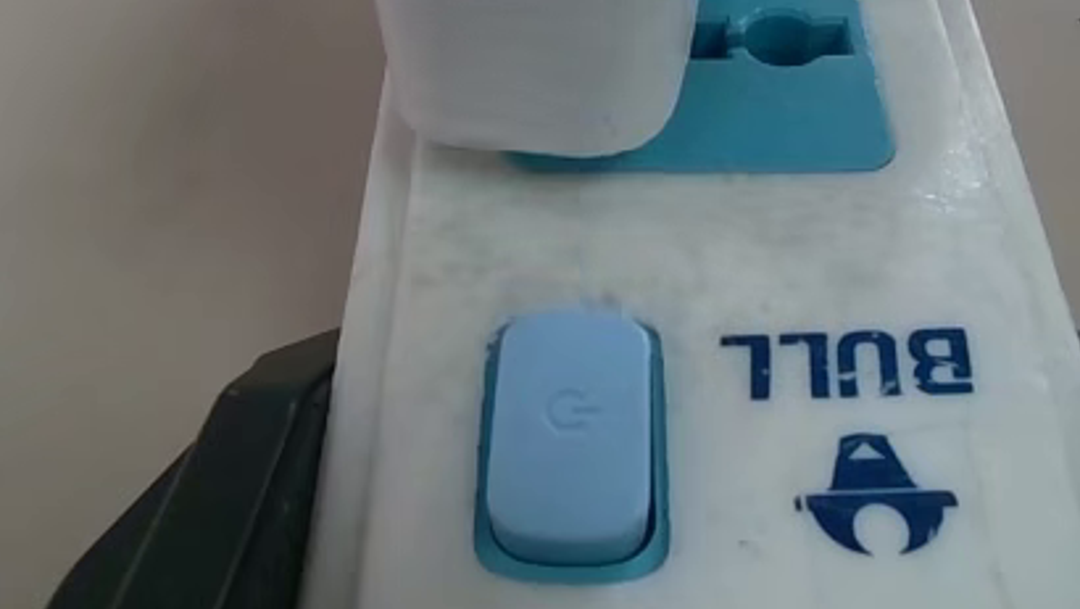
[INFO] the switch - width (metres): 0.01
